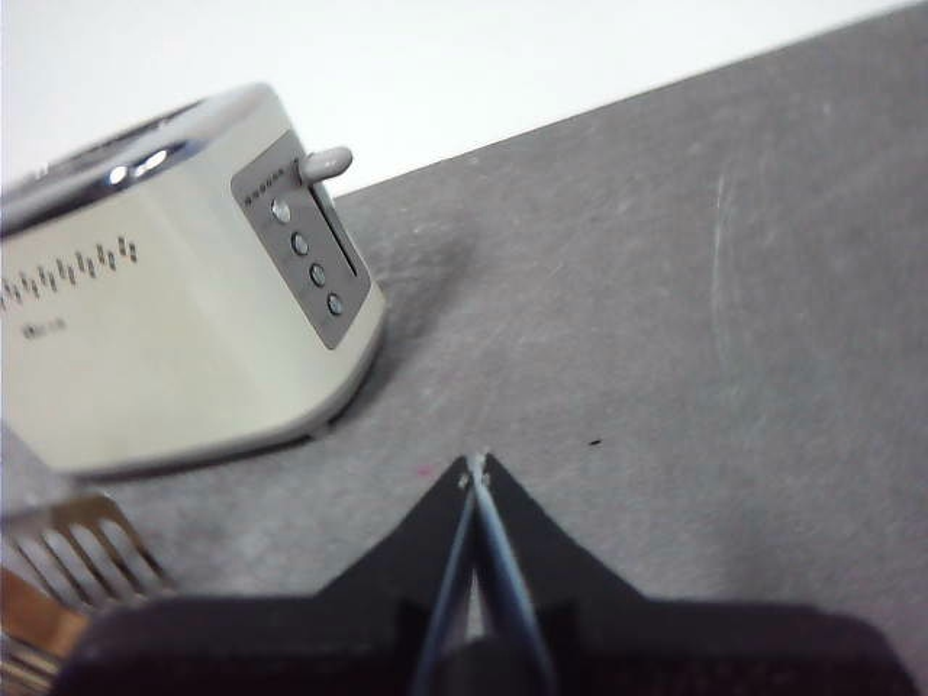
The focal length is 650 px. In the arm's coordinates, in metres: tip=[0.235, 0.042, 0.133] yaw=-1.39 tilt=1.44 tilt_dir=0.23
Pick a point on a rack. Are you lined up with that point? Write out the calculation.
Rack: at (80, 551)
Where the gripper would land, going straight down: below the picture
Offset right in the picture ≈ -0.257 m
Offset up in the picture ≈ 0.154 m
Picture right, in the arm's axes = (cos(yaw), sin(yaw)) = (cos(-1.39), sin(-1.39)) = (0.180, -0.984)
Picture up, in the arm's axes = (-sin(yaw), cos(yaw)) = (0.984, 0.180)
Move = offset right × picture right + offset up × picture up = -0.257 × (0.180, -0.984) + 0.154 × (0.984, 0.180) = (0.105, 0.281) m
Target = tip + move = (0.235, 0.042) + (0.105, 0.281) = (0.340, 0.323) m
Distance to move = √(0.105² + 0.281²) = 0.300 m
Lined up (within 0.02 m)? 0.300 ≥ 0.02, so no
